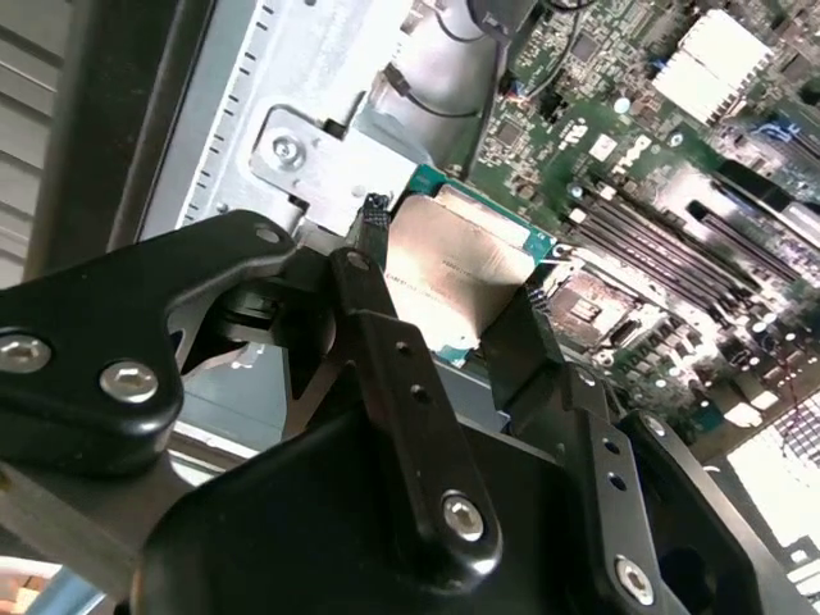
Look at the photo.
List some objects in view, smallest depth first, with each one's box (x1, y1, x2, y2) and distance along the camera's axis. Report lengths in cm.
- silver metal bracket: [250, 108, 415, 236], 23.0 cm
- green motherboard: [473, 0, 820, 231], 28.6 cm

